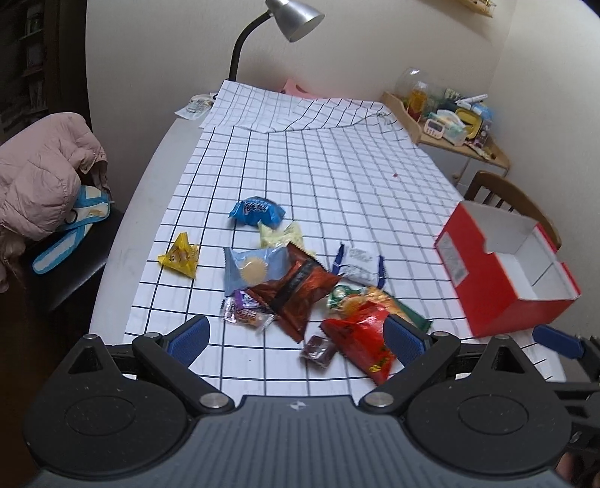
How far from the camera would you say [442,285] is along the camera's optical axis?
431 millimetres

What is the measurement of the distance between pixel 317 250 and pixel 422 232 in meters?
0.241

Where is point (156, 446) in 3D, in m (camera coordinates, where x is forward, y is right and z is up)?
(0.040, -0.028, -0.039)

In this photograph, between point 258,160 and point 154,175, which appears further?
point 258,160

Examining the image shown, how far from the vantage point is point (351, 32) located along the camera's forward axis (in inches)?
33.19

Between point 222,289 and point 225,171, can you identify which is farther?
point 225,171

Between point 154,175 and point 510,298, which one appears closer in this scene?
point 510,298

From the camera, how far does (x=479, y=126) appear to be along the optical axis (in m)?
1.014

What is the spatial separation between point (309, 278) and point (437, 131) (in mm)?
928

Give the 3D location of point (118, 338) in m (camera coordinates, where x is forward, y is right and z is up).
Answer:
(0.272, -0.212, -0.105)

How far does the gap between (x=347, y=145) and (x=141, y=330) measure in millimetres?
687

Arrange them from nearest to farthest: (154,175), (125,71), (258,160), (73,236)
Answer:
(154,175) → (258,160) → (73,236) → (125,71)

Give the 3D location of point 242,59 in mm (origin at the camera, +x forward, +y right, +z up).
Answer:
(877, -209, 723)

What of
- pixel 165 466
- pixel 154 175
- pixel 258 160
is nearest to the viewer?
pixel 165 466

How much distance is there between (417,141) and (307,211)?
639 mm

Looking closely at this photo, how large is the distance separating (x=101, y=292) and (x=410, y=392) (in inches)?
14.95

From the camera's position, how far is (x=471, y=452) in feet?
0.119

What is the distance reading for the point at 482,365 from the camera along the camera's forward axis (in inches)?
2.57

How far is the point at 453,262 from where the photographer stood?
437mm

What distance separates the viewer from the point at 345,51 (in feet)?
2.963

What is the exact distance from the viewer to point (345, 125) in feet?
2.794

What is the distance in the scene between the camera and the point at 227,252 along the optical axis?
0.350 m

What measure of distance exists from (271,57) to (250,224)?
82.9 cm
